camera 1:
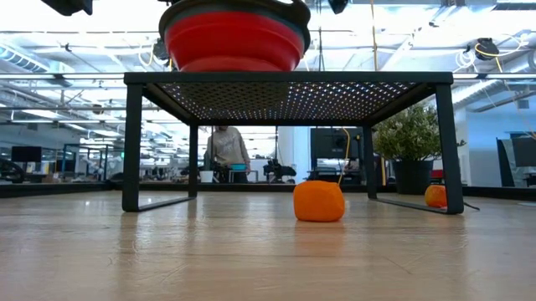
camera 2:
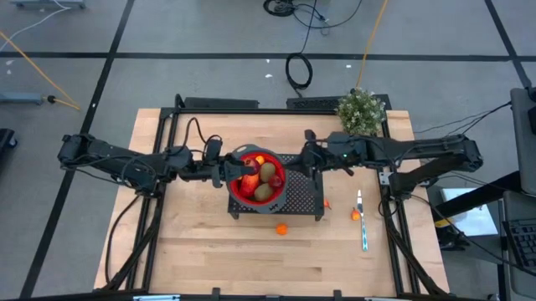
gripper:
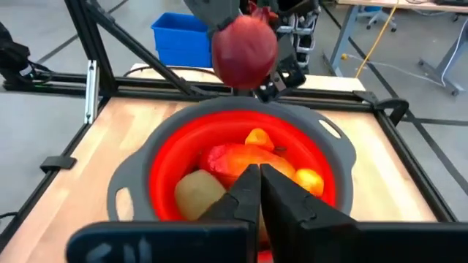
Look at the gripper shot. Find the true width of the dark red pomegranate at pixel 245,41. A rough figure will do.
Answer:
about 5 cm
